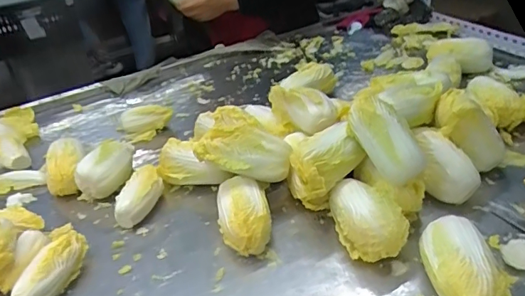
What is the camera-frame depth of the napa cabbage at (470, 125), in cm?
74.7
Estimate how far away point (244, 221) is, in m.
0.679
